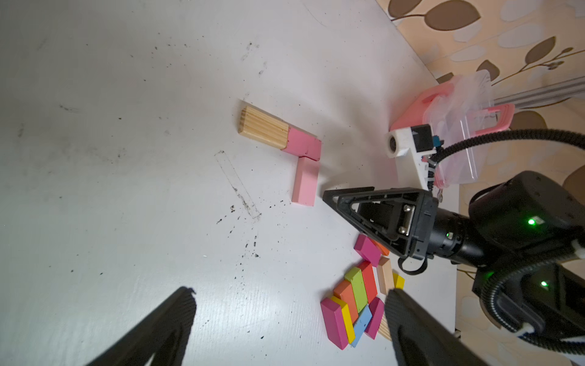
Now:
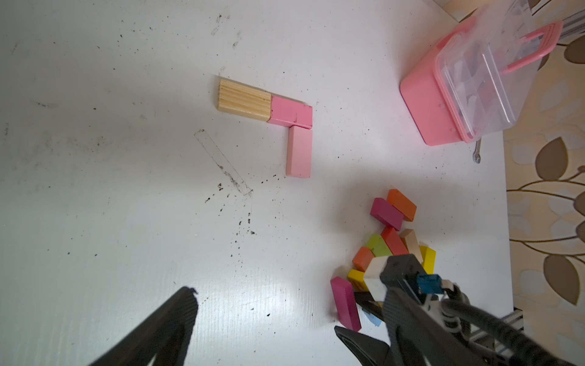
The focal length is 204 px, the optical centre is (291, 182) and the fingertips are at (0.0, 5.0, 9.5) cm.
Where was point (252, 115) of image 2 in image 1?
[269, 142]
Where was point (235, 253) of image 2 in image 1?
[238, 276]
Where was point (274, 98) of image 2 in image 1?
[291, 130]
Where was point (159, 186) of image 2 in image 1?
[175, 204]
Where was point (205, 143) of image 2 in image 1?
[224, 164]
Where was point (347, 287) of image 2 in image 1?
[336, 308]
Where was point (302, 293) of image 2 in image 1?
[293, 316]
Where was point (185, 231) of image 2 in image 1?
[194, 252]
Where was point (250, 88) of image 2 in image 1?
[271, 117]
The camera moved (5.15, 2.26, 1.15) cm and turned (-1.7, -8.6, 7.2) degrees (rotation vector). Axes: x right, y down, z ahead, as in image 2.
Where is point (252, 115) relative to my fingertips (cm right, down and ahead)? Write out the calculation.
Match in image 1: (269, 142)
Lens distortion: small
With the camera's turn undone = (269, 142) rotated by (1.7, 8.6, -7.2) degrees = (294, 137)
Disparity in x = 294 - 252 = 42 px
Pixels from centre = 294 - 291 = 3 px
Depth = (focal length · move right - pixels from centre · move ahead) / disparity = (204 · 5.15 - 3 · 1.15) / 42 = (1050.6 - 3.45) / 42 = 1047.15 / 42 = 24.9 cm
Right of the camera ≈ -4.8 cm
Down from the camera ≈ -7.7 cm
From the fingertips = (right, down, depth) - fingertips = (-4.8, -7.7, 24.9) - (0.0, 5.0, 9.5) = (-4.8, -12.7, 15.4) cm
If I closed now, would that point be between the fingertips? no
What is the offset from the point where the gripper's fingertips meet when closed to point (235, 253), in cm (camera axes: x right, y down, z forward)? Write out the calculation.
Match in image 1: (238, 276)
Lens distortion: small
With the camera's turn undone = (238, 276) rotated by (1.7, 8.6, -7.2) degrees = (281, 271)
Disparity in x = 281 - 235 = 46 px
Pixels from centre = 281 - 291 = -10 px
Depth = (focal length · move right - pixels from centre · move ahead) / disparity = (204 · 5.15 - (-10) · 1.15) / 46 = (1050.6 - (-11.5)) / 46 = 1062.1 / 46 = 23.1 cm
Right of the camera ≈ -6.3 cm
Down from the camera ≈ 7.5 cm
From the fingertips = (right, down, depth) - fingertips = (-6.3, 7.5, 23.1) - (0.0, 5.0, 9.5) = (-6.3, 2.5, 13.6) cm
If I closed now, would that point be between the fingertips? no
